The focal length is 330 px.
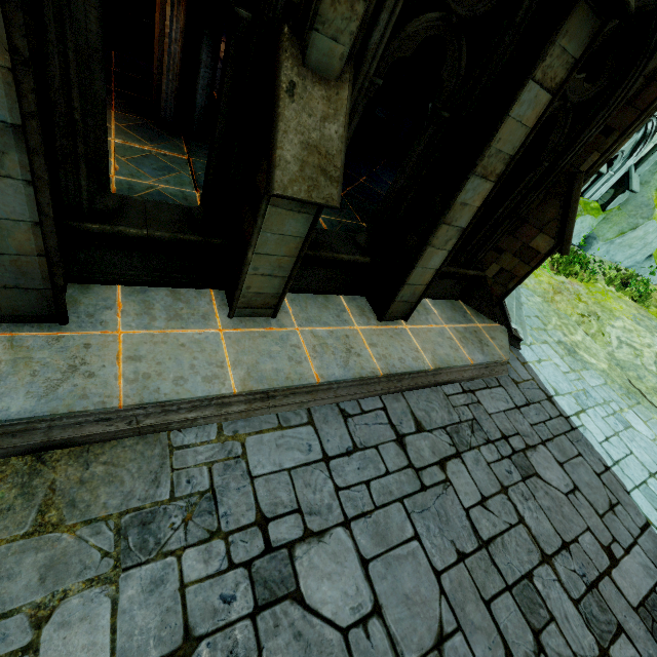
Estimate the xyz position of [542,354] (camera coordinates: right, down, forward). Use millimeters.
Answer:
(5365, 656, 8234)

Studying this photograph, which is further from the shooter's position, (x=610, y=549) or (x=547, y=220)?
(x=547, y=220)

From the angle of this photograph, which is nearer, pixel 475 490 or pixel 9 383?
pixel 9 383

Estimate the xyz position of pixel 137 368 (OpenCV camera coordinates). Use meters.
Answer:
(-2.06, 0.42, 3.53)

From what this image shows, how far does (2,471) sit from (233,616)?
231 centimetres

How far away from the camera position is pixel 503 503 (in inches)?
185

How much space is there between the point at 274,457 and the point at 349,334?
2268mm

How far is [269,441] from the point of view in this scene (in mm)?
3904

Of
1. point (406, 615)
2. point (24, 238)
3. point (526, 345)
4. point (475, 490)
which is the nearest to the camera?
point (24, 238)

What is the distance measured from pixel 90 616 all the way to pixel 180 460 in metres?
1.25

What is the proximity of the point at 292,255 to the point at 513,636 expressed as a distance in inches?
195

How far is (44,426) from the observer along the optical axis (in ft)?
9.73

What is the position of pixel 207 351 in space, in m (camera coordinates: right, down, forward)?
(-1.48, 0.28, 4.02)

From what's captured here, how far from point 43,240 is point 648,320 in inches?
635

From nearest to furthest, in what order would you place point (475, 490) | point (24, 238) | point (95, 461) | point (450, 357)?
point (24, 238) < point (95, 461) < point (475, 490) < point (450, 357)

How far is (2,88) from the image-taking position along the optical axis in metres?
2.20

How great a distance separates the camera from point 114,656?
2.38 m

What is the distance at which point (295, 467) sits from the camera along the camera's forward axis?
383 centimetres

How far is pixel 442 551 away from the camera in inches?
152

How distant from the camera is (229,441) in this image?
146 inches

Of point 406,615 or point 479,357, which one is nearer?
point 406,615

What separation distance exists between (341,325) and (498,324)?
4409 mm

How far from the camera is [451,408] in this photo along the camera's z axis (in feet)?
18.3
